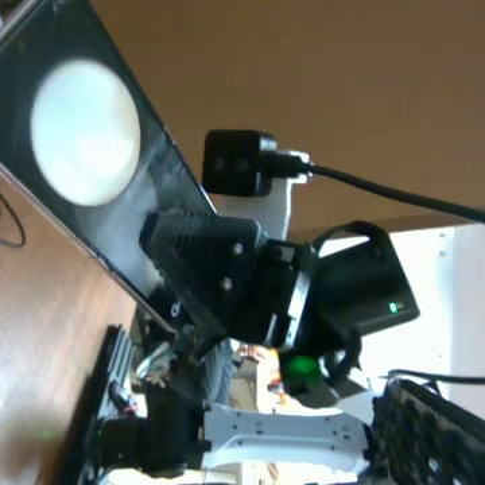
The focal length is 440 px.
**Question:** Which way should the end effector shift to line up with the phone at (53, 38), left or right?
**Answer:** left

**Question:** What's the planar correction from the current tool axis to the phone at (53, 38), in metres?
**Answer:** left: 0.045m and up: 0.070m

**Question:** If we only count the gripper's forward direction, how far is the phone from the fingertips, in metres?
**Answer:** 0.096m

